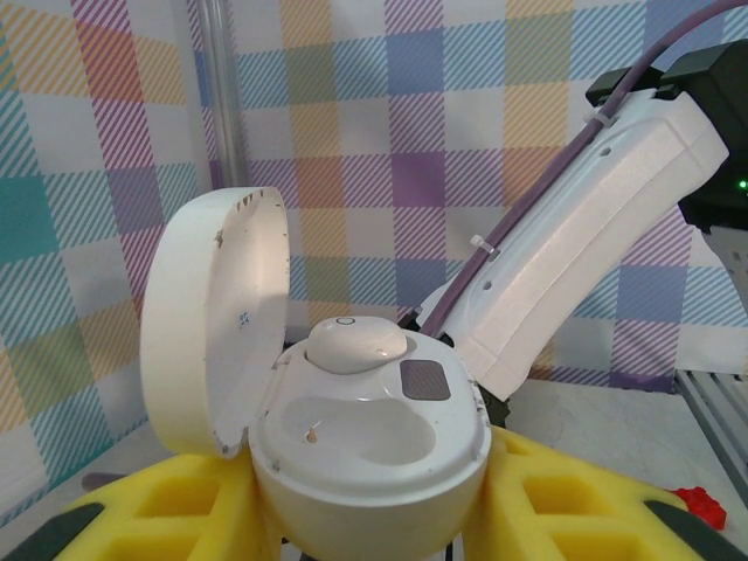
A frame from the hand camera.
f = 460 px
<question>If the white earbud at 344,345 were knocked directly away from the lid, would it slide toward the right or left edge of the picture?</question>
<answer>Right</answer>
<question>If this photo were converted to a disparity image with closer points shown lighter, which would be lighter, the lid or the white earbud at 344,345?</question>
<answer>The lid</answer>
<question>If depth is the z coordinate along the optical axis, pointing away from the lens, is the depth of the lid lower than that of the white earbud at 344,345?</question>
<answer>Yes</answer>
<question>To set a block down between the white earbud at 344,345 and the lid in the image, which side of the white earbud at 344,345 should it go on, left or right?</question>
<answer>Left</answer>
